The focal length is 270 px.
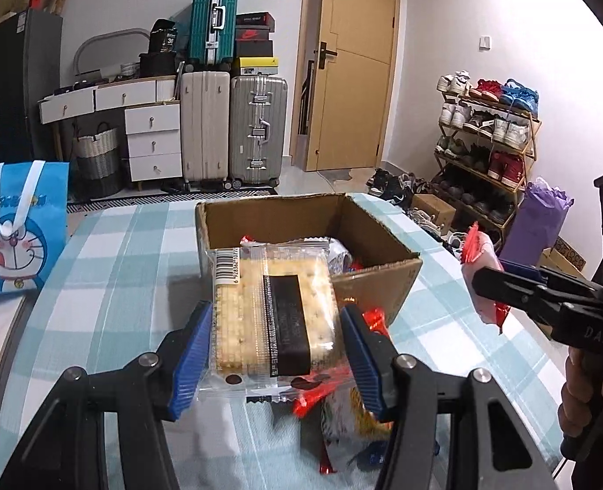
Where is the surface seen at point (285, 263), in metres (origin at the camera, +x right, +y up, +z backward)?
(-0.010, -0.012, -0.166)

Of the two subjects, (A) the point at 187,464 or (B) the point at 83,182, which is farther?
(B) the point at 83,182

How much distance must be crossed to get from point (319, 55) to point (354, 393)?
224.2 centimetres

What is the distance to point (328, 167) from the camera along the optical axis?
2.377 metres

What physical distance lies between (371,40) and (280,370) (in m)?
2.656

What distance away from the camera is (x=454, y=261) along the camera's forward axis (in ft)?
1.630

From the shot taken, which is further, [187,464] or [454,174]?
[454,174]

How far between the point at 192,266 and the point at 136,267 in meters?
0.095

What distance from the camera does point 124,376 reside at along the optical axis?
0.065 metres

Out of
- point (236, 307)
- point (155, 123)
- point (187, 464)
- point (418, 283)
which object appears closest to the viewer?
point (236, 307)

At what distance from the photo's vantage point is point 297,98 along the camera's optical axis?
6.871 ft

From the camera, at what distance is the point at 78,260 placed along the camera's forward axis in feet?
1.168

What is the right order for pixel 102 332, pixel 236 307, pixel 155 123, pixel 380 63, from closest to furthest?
pixel 236 307
pixel 102 332
pixel 155 123
pixel 380 63

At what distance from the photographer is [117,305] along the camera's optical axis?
302 millimetres

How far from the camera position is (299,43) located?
181.3 cm

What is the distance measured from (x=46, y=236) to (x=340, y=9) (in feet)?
7.987

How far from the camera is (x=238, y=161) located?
5.775 ft

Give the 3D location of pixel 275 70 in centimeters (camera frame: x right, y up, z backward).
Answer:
(-15.7, 121.0, -160.6)

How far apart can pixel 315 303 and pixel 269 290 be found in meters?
0.026

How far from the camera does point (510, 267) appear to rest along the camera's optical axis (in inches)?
7.64

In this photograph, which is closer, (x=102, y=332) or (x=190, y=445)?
(x=190, y=445)

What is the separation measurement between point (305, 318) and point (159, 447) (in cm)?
9.9

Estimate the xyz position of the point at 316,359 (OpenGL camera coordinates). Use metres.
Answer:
(0.008, -0.054, -0.121)
